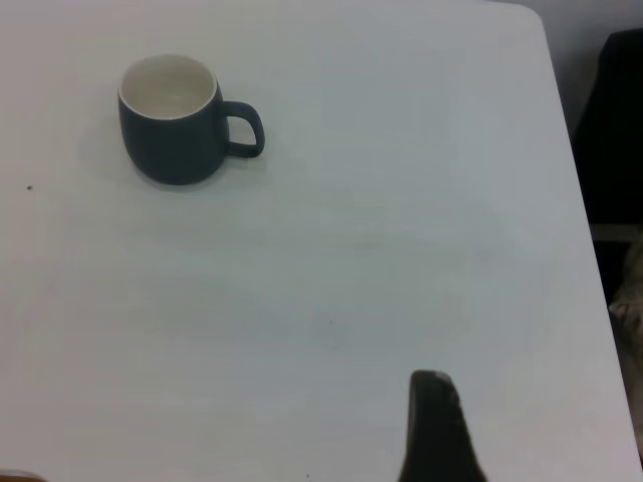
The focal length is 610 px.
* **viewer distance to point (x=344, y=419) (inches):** 18.0
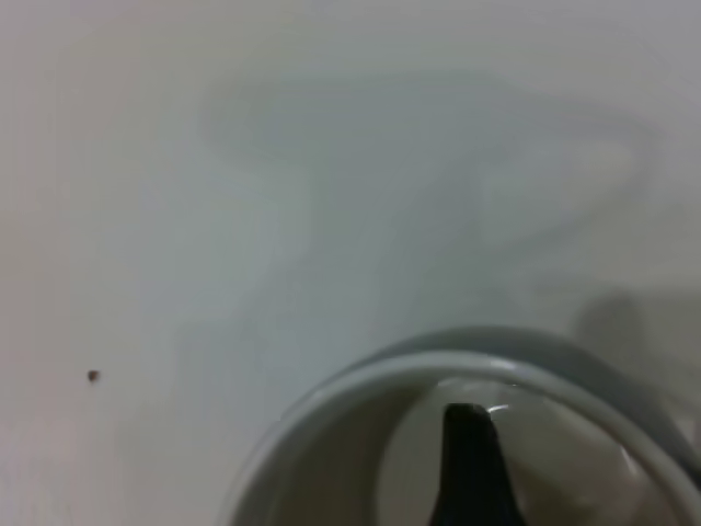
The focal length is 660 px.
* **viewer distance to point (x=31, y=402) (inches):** 8.7
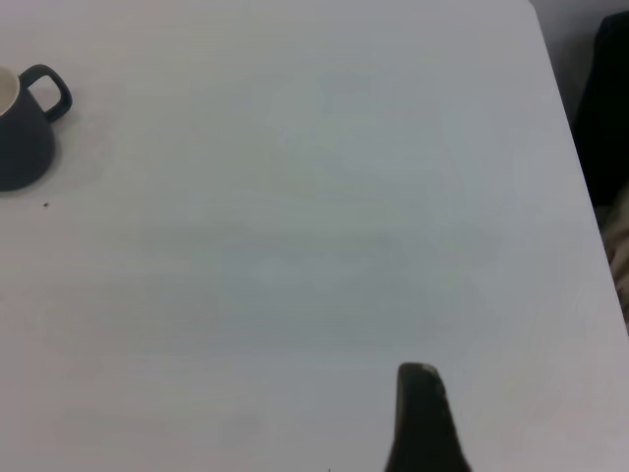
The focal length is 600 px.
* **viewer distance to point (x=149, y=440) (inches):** 17.6
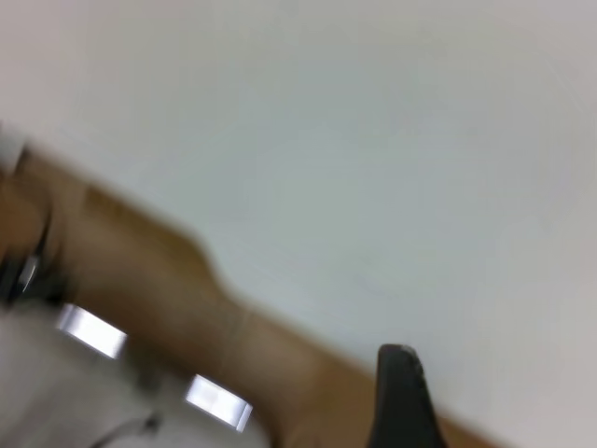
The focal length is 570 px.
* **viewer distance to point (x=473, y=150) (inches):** 18.1
